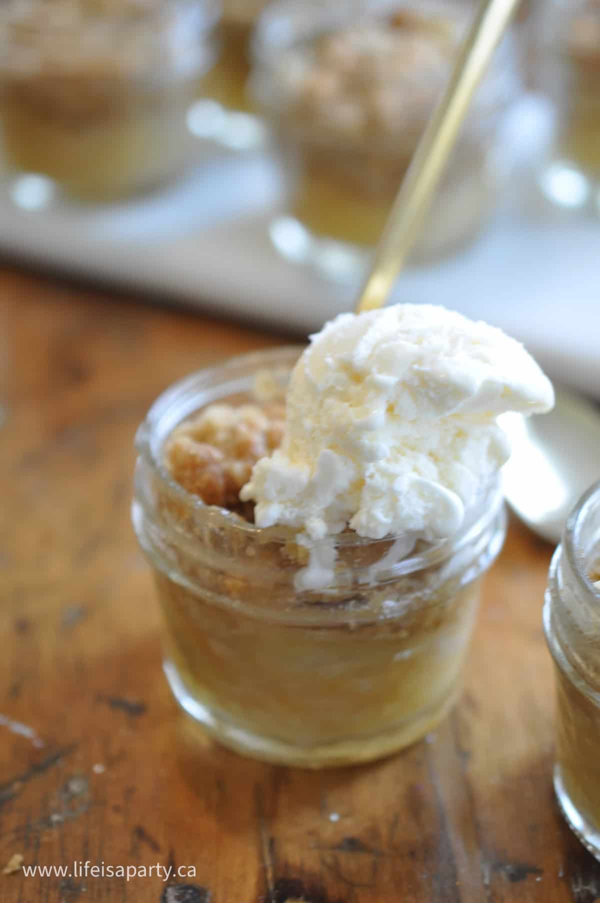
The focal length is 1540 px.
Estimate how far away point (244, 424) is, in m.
0.310
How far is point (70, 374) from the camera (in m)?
0.433
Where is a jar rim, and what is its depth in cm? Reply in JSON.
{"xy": [282, 532], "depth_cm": 28.4}
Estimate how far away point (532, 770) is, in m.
0.309
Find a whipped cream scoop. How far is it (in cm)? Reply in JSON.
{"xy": [395, 424], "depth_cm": 27.9}
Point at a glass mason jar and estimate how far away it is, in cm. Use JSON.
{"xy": [295, 634], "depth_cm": 28.9}
